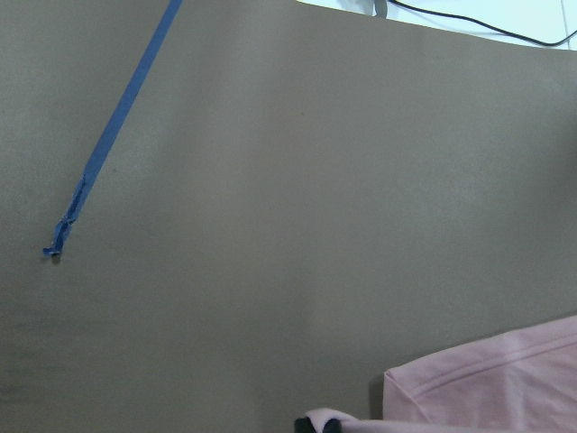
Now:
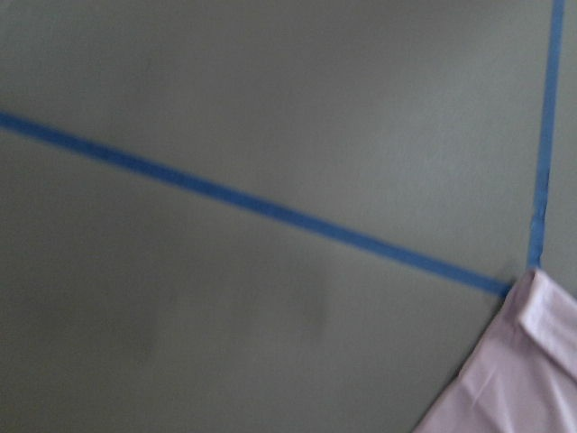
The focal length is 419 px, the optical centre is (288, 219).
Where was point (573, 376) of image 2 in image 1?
out of view
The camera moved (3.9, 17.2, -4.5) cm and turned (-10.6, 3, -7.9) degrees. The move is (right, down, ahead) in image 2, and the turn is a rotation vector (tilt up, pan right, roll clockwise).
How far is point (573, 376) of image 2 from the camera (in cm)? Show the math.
Same point in image 1: out of view, so can't triangulate
Depth by eye ≈ 24.5 cm
